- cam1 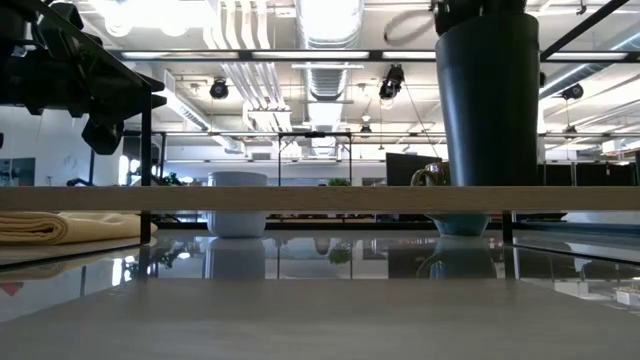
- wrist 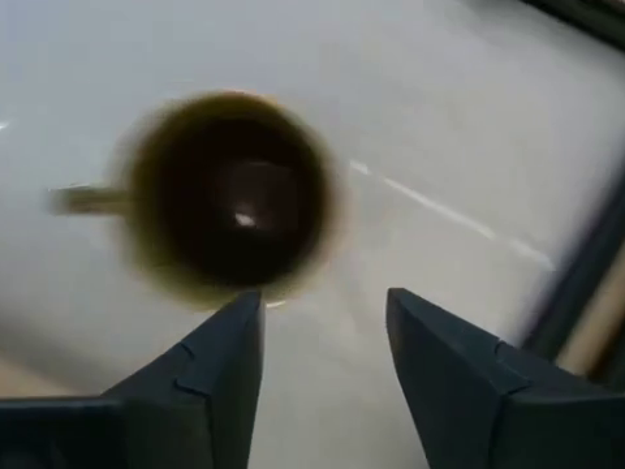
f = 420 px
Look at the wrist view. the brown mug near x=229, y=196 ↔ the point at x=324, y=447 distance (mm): 199
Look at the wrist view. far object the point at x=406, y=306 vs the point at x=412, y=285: point at x=412, y=285
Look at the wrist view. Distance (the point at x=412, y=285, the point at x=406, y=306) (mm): 216
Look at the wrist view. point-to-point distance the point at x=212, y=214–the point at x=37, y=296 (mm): 149
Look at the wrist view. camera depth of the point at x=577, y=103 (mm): 290
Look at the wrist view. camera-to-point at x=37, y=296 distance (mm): 303
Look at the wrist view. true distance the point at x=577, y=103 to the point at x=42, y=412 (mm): 342
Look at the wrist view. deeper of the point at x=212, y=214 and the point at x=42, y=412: point at x=212, y=214
